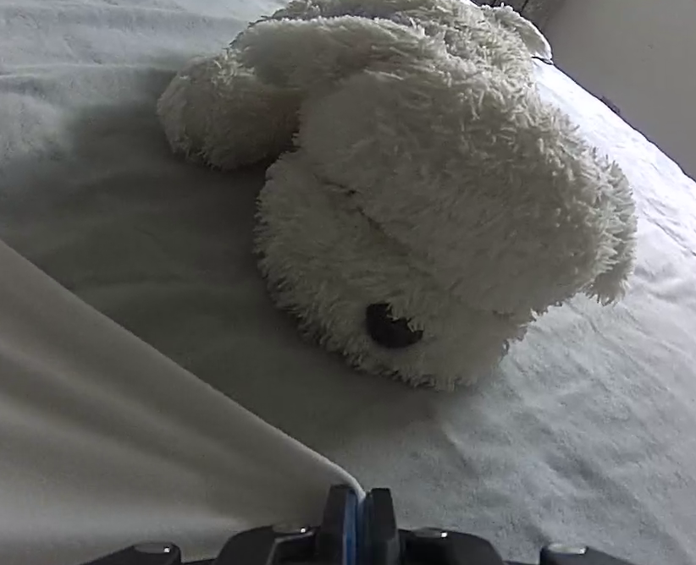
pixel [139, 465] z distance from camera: 15.2 centimeters.
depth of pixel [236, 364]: 20.0 centimeters.
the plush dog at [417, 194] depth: 19.7 centimeters.
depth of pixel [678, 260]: 56.0 centimeters.
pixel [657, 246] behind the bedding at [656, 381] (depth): 20.9 centimeters.
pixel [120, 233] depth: 21.9 centimeters.
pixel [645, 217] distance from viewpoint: 60.8 centimeters.
